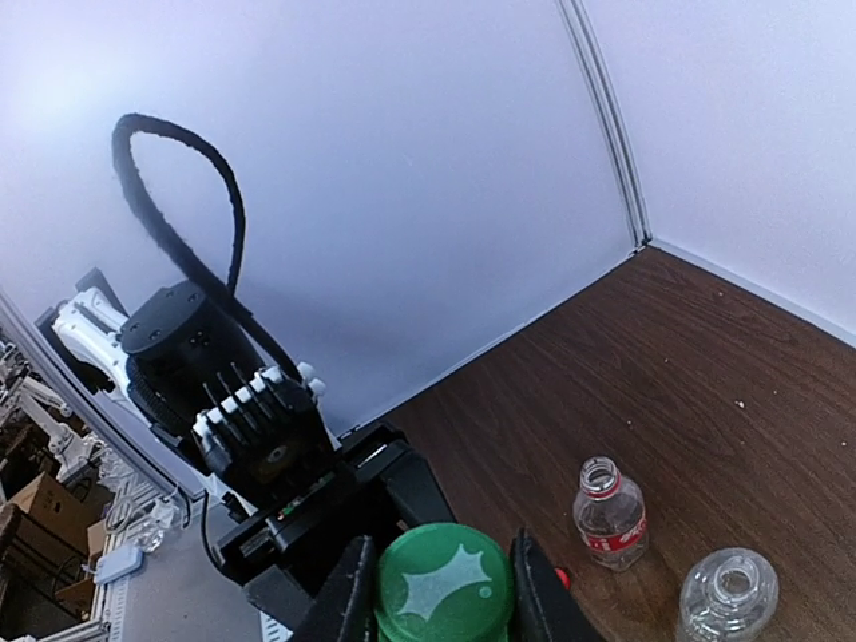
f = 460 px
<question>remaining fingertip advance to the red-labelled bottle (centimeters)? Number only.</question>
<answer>16.6</answer>
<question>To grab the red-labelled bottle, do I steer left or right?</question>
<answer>right</answer>
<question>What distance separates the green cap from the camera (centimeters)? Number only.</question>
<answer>7.5</answer>
